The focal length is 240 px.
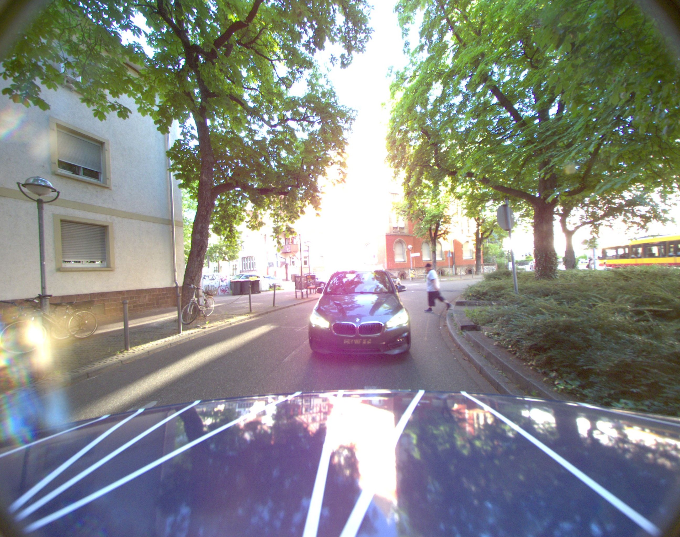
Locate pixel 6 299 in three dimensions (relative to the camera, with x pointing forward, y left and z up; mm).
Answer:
(6452, 9046, -773)

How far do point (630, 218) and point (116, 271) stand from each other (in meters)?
27.0

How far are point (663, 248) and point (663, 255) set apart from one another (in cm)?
60

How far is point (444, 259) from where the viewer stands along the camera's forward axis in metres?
31.0

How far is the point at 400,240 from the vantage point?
1088 inches

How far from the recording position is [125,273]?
915 centimetres

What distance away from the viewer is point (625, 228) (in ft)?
51.5

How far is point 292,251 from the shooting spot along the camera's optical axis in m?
40.3

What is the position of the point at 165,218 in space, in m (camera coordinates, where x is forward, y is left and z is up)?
(10.65, 7.83, 2.37)

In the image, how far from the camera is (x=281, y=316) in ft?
30.5

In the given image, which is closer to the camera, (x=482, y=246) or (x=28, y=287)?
(x=28, y=287)

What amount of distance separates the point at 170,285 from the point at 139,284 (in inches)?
47.4

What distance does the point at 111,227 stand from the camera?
8802 millimetres

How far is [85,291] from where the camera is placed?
8.03 meters

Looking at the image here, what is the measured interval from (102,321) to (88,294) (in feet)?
3.35

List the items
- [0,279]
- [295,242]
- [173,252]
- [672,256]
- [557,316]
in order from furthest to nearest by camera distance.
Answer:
[295,242]
[672,256]
[173,252]
[0,279]
[557,316]

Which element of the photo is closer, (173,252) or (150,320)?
(150,320)

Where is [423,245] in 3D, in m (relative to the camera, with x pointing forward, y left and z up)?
(29.99, -10.35, 3.25)

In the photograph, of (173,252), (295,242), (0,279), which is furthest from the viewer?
(295,242)

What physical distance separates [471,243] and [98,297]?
116ft

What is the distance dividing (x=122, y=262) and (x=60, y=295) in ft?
6.59

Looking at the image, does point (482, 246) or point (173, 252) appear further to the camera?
point (482, 246)

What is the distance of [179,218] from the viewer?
11.2 m
